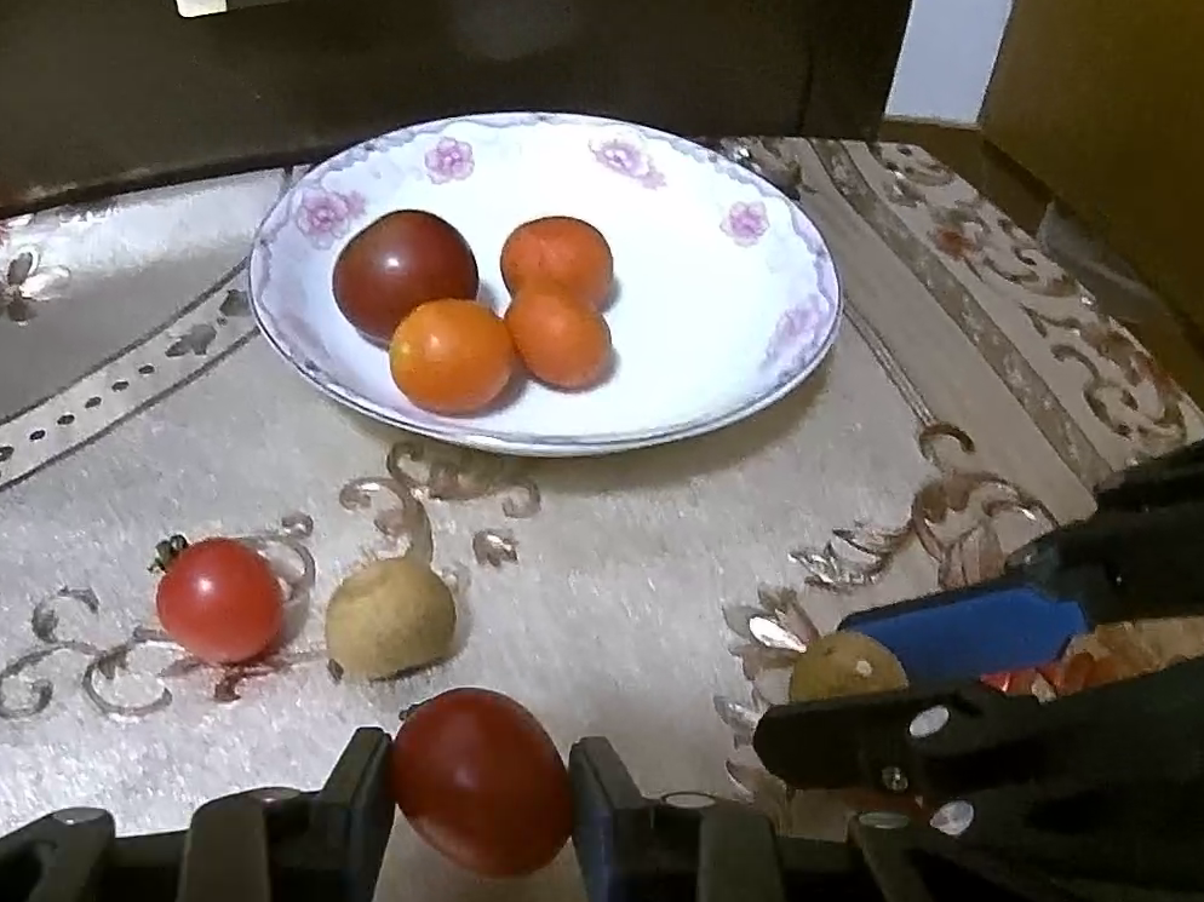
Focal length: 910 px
The distance from the camera to the dark red tomato at (477, 773) is 13.6cm.
From where the picture was taken, the white plate at (720, 314) is about 28.3cm away.
Side to side, the width of the small red round tomato at (222, 609) is about 3.0cm.
From the white plate at (720, 314) to the dark red tomato at (477, 773) it is 20.0cm.
